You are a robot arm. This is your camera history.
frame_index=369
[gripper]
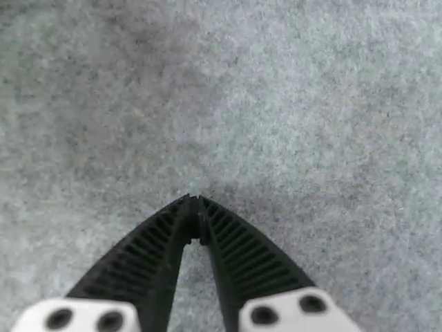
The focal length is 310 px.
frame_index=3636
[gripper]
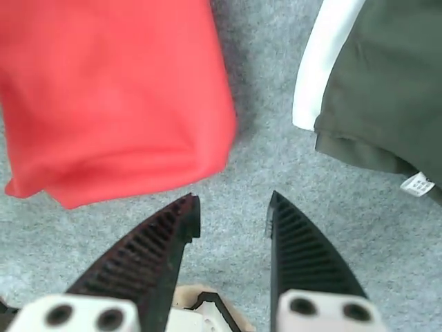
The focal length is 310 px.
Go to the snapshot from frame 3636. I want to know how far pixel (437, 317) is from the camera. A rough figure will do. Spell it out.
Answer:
twenty-seven centimetres
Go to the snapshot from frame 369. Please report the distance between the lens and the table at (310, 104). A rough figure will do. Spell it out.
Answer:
fourteen centimetres
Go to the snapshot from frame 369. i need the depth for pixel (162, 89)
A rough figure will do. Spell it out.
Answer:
fourteen centimetres
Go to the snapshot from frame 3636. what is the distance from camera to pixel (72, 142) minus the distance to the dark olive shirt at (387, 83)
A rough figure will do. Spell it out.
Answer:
five centimetres
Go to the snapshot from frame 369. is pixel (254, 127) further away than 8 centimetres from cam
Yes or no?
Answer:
yes
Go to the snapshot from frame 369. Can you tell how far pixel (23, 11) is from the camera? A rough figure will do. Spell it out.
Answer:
thirteen centimetres
